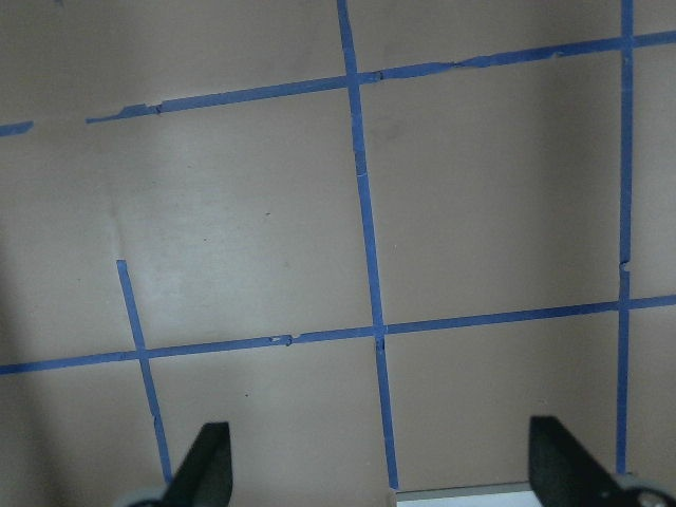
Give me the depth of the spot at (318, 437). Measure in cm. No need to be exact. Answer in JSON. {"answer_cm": 53}
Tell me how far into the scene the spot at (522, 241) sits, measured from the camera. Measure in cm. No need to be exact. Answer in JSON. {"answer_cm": 47}
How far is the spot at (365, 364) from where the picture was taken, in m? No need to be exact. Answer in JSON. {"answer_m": 0.50}
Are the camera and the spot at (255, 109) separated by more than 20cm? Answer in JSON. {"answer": true}
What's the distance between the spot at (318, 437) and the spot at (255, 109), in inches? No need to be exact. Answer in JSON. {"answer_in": 14}
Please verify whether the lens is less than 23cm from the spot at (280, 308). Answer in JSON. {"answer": false}
